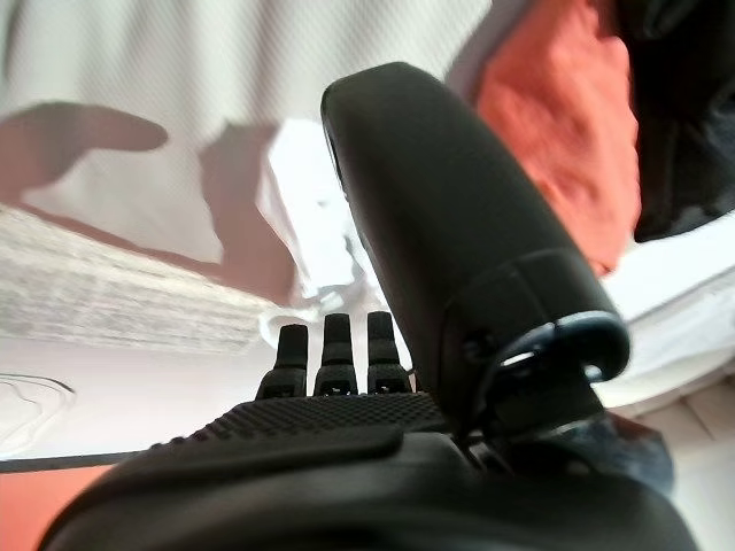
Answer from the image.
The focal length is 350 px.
<question>Distance from the point at (85,348) to the point at (146,297), in m?</question>
<answer>About 0.331 m.</answer>
<question>how much further back is the point at (85,348) compared to the point at (28,319)
Use m.</question>
<answer>About 0.178 m.</answer>
<question>For this photo, is the point at (25,256) or the point at (57,351) closer to the camera?</question>
<answer>The point at (25,256).</answer>
<question>Please tell me the depth of the point at (146,297) as seen from the camera. Use m.</question>
<answer>About 1.044 m.</answer>
<question>Is the camera more than 0.6 m away from the point at (216,293)? Yes or no?</question>
<answer>Yes.</answer>
<question>At what distance from the camera does the point at (188,315) appear, in m?</question>
<answer>About 1.168 m.</answer>
<question>I'm wondering how far the point at (188,315) is from the point at (25,256). Use m.</question>
<answer>About 0.451 m.</answer>
